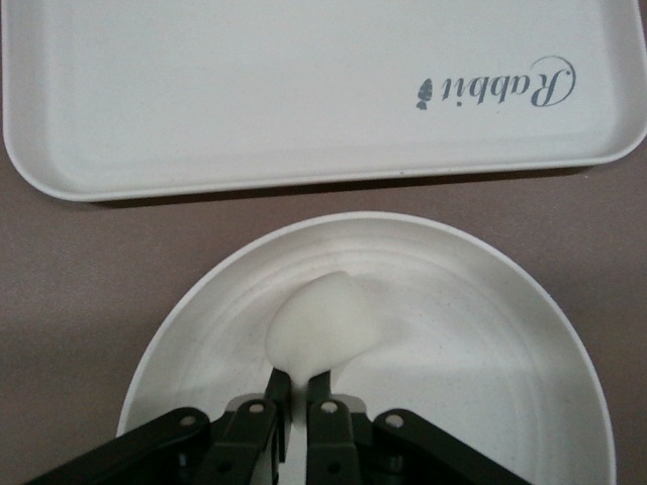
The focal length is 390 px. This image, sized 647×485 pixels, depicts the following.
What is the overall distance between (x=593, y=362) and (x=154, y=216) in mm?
220

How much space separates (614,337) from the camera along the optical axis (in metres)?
0.188

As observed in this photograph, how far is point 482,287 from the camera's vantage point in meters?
0.169

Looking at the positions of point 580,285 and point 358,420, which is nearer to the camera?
point 358,420

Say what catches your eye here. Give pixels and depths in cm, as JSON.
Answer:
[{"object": "bun", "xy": [320, 330], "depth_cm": 15.4}]

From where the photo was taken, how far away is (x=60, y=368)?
173 mm

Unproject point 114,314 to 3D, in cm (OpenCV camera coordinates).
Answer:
(-9.6, 3.1, 17.7)

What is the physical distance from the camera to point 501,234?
0.624ft

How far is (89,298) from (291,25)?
16.1 centimetres

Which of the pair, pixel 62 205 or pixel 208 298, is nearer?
pixel 208 298

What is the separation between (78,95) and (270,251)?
4.76 inches

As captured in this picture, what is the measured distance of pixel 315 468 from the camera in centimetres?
8.5

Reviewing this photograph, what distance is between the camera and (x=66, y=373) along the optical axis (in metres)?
0.173

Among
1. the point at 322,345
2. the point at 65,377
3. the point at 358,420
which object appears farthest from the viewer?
the point at 65,377

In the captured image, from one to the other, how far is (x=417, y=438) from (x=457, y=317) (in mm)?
83

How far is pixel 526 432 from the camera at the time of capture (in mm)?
170

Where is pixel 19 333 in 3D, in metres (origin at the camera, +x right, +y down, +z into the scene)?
(-0.137, 0.039, 0.173)

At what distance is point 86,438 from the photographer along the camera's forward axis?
17.1 cm
